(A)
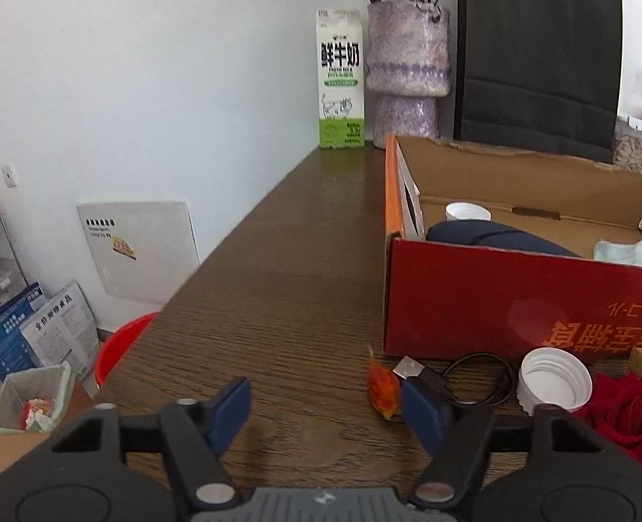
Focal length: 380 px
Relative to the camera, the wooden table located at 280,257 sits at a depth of 29.6 cm.
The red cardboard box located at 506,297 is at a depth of 15.9 cm.
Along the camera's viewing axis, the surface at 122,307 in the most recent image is 112.8 cm out.
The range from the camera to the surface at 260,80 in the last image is 66.4 cm.
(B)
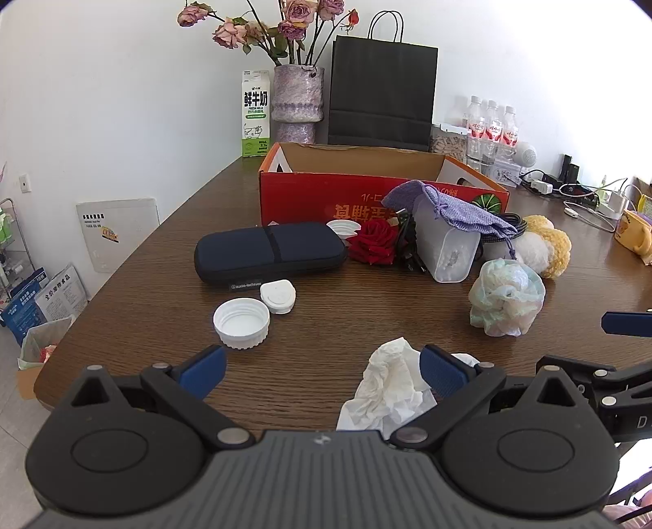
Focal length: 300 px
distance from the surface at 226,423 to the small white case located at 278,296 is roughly 17.8 cm
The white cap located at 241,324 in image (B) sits 21.1 cm from the camera.
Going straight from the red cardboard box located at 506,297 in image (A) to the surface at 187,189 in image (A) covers 80.6 cm.
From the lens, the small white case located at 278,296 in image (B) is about 24.1 cm away.
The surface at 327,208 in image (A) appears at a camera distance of 37.6 cm.
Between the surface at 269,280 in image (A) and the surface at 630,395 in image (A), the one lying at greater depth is the surface at 269,280 in image (A).
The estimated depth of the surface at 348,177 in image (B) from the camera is 33.1 cm.
